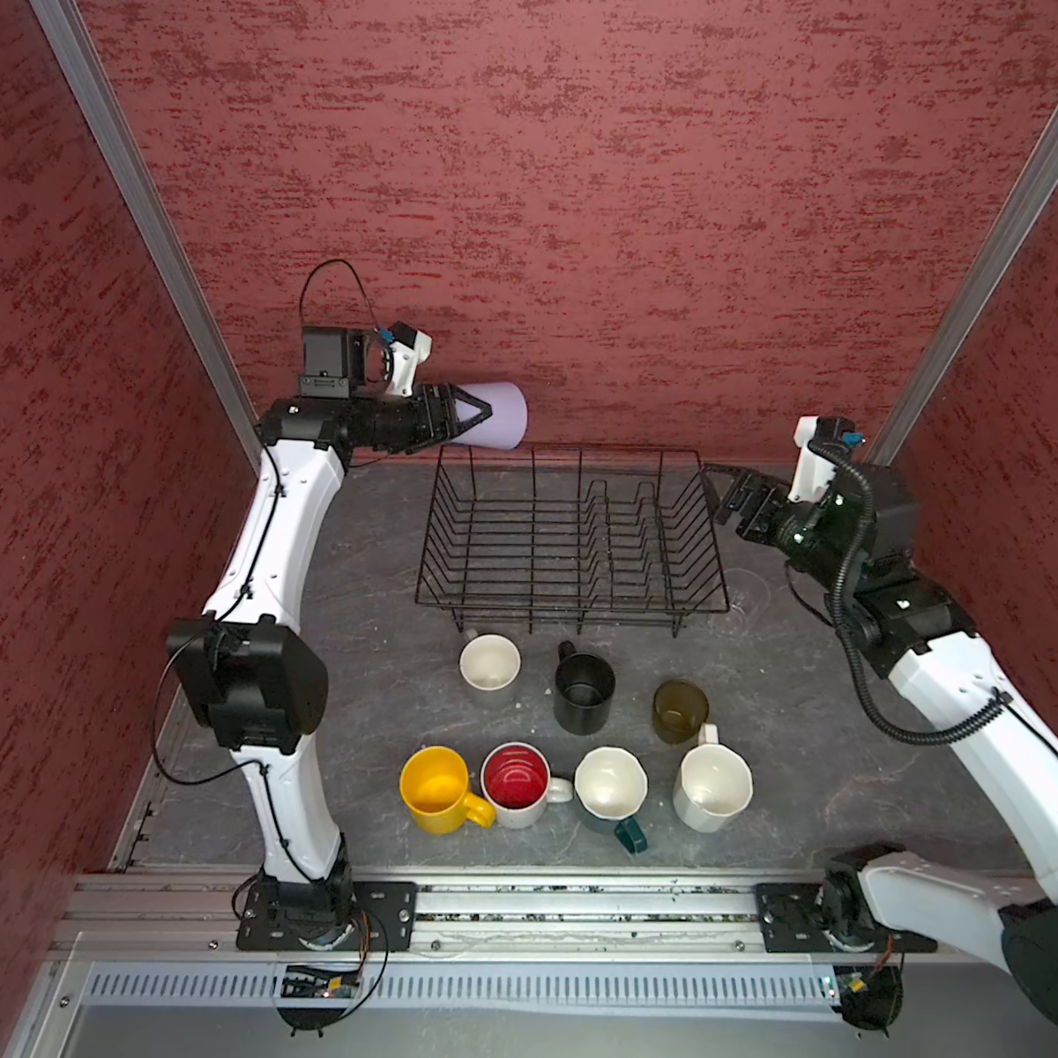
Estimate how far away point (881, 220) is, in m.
0.913
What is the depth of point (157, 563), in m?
0.929
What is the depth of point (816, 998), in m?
0.710
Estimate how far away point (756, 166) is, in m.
0.849
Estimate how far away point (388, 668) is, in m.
0.963
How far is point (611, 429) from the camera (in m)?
1.209
